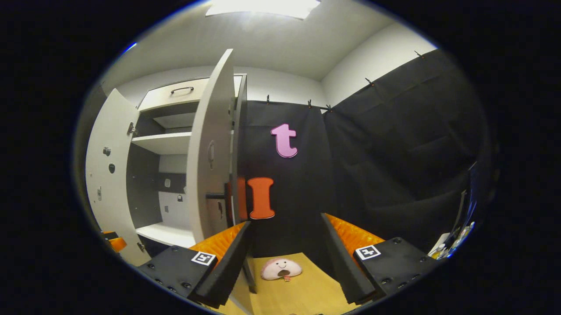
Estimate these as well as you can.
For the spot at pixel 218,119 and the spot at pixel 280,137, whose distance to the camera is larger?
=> The spot at pixel 280,137.
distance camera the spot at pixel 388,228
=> ~54.6 cm.
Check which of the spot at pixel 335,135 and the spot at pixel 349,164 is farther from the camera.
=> The spot at pixel 335,135.
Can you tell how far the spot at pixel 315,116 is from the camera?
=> ~112.2 cm.
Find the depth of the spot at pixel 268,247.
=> ~82.1 cm.
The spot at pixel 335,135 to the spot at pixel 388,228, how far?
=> ~85.5 cm.
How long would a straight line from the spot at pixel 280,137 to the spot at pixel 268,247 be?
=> ~92.2 cm.
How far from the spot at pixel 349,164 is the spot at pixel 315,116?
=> ~54.9 cm.
